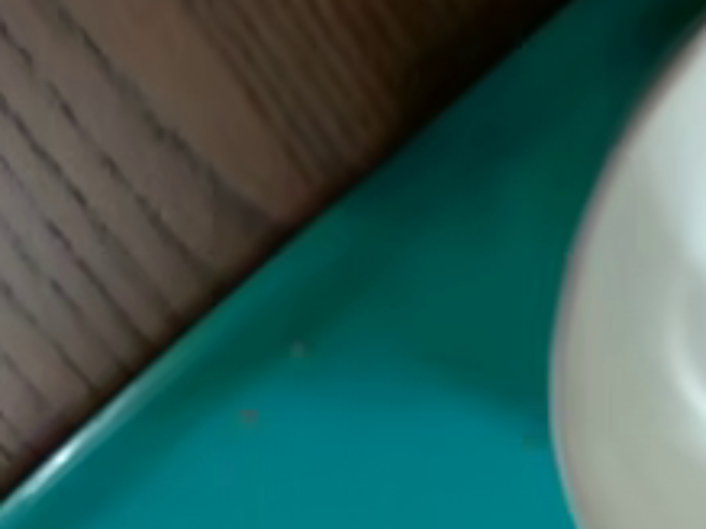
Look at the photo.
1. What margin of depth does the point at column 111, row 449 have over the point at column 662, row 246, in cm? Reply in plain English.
by 2.8 cm
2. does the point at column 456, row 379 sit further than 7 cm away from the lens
yes
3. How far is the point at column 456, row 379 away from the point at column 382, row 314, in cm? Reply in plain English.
They're about 1.7 cm apart.
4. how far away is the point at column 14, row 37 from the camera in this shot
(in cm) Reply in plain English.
Looks like 16.2 cm.
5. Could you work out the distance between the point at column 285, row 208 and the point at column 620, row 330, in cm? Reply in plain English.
Around 5.7 cm.
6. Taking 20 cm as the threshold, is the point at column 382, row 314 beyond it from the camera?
no
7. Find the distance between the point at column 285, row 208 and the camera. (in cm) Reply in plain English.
Roughly 17.1 cm.
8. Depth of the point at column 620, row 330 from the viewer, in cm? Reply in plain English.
Roughly 15.2 cm.
